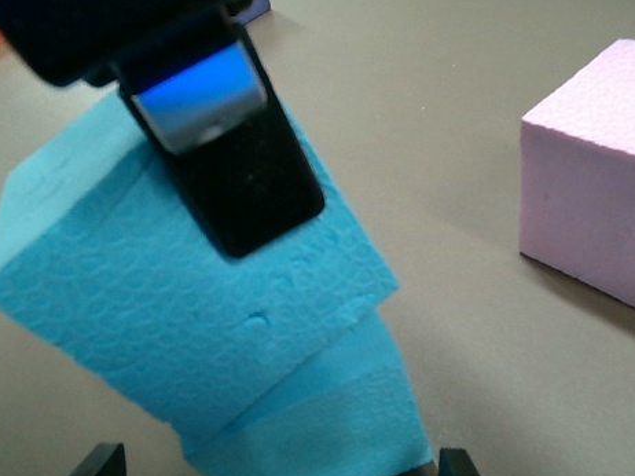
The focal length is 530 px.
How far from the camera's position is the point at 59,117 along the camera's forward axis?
47.5 cm

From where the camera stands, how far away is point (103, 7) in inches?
2.66

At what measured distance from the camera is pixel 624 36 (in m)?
0.330

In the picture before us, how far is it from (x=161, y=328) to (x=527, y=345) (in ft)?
0.474

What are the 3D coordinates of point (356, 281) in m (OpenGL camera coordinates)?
(0.009, -0.010, -0.116)

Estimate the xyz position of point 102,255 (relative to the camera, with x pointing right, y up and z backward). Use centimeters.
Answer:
(-3.8, -0.3, -9.5)

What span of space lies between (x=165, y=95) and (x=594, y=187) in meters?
0.153

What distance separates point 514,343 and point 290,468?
0.100m

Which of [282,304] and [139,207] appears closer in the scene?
[139,207]

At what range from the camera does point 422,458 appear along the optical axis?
172 millimetres

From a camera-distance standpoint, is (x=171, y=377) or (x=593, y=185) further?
(x=593, y=185)

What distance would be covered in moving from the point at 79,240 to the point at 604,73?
183 mm

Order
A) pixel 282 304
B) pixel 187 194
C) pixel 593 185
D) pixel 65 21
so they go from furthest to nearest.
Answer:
pixel 593 185
pixel 282 304
pixel 187 194
pixel 65 21

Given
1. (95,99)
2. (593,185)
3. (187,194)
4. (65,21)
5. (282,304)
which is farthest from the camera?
(95,99)

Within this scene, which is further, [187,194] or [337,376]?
[337,376]

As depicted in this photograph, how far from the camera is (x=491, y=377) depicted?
0.192m

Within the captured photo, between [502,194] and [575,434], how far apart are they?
12.4 cm

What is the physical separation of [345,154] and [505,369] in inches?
6.59

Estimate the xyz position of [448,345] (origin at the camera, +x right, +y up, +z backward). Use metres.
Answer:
(0.051, -0.042, -0.206)

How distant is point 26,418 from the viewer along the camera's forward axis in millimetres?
236

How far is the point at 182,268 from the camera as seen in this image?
101mm

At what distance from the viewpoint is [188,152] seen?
8.7 cm

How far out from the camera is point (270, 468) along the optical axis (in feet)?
0.478
